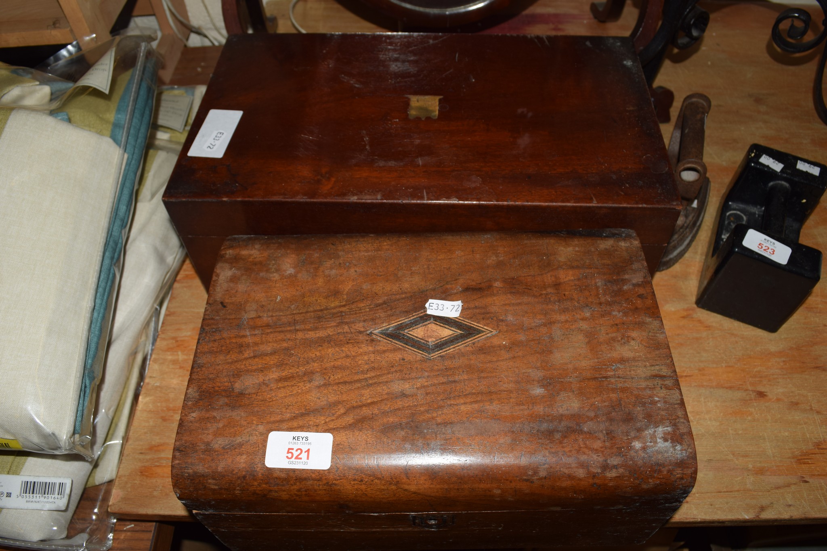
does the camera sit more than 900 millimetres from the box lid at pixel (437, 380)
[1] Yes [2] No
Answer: 2
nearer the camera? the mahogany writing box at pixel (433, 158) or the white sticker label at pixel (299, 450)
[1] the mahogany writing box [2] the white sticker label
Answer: 2
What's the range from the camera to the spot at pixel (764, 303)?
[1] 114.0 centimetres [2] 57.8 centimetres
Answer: 2
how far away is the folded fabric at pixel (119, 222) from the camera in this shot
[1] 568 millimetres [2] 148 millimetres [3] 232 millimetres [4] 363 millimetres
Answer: 1
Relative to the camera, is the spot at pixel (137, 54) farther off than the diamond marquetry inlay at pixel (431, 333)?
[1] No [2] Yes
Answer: 2
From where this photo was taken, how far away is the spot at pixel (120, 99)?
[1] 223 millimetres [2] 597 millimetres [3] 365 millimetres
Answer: 2
